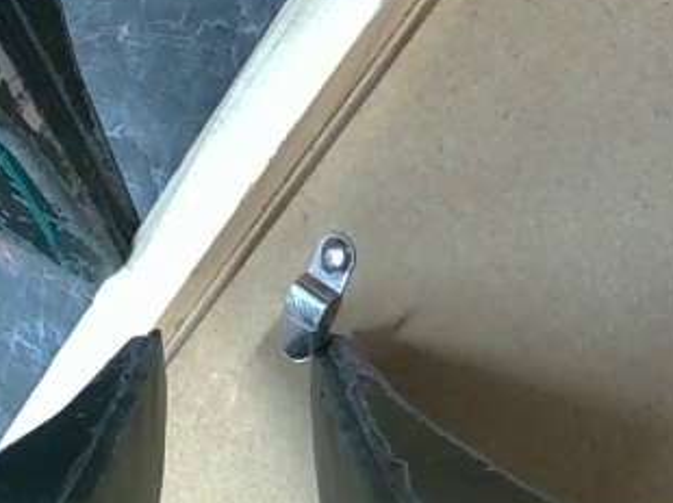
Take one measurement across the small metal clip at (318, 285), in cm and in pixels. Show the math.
Physical size ≈ 2.3 cm
Opposite edges: (291, 359), (337, 235)
Apparent size = √((337 - 291)² + (359 - 235)²) = 132 px
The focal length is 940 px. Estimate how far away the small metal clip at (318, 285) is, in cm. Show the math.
Distance = focal length × physical size / apparent size = 940 × 2.3 / 132 = 16.4 cm
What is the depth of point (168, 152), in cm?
19.1
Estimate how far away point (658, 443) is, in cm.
12.5
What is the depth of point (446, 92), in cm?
13.8
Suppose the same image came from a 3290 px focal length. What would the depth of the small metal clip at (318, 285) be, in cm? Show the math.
Distance = focal length × physical size / apparent size = 3290 × 2.3 / 132 = 57.3 cm
